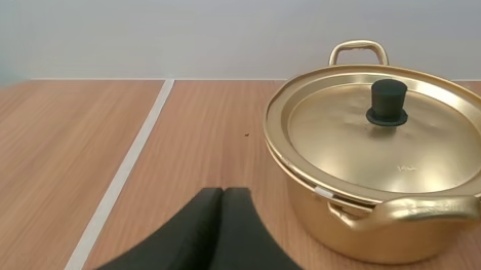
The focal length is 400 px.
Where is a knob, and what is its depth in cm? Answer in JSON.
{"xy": [387, 102], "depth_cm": 26.3}
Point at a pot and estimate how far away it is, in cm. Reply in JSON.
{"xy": [391, 162], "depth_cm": 24.2}
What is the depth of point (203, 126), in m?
0.410
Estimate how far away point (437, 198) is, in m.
0.187
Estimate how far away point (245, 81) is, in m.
0.497
